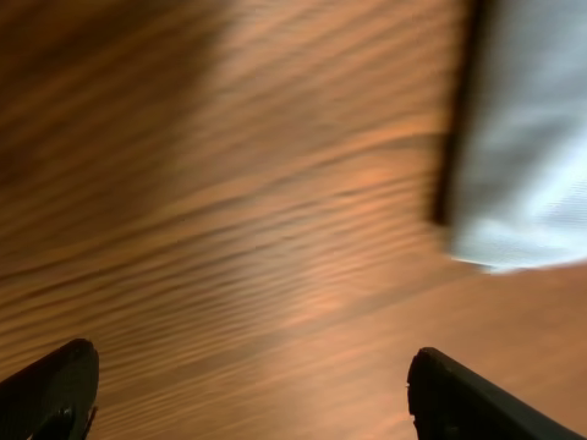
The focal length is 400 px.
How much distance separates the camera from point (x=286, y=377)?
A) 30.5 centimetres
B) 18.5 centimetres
B
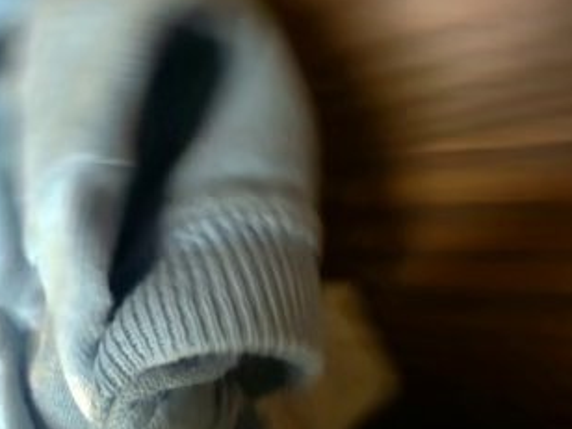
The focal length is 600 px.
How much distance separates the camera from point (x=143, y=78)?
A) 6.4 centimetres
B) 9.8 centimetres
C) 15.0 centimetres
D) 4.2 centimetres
B
